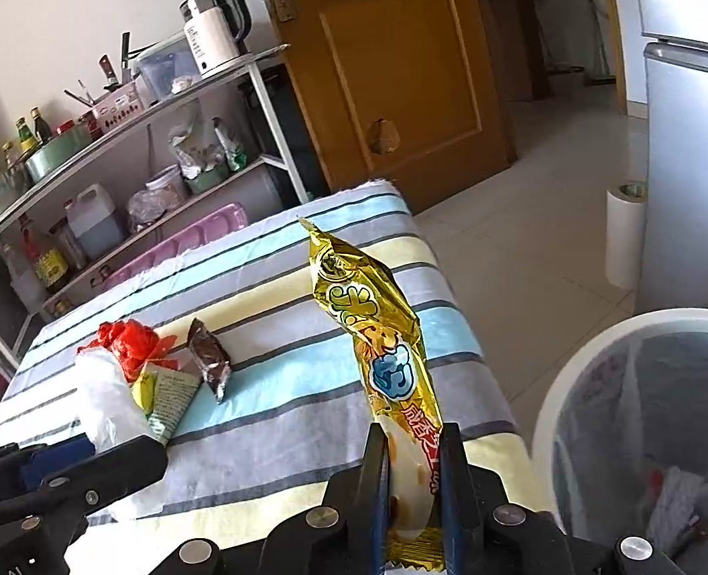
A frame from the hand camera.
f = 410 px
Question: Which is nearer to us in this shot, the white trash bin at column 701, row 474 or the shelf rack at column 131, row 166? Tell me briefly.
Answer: The white trash bin.

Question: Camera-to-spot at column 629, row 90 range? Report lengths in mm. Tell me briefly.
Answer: 1850 millimeters from the camera.

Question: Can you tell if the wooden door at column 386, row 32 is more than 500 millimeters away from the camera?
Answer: yes

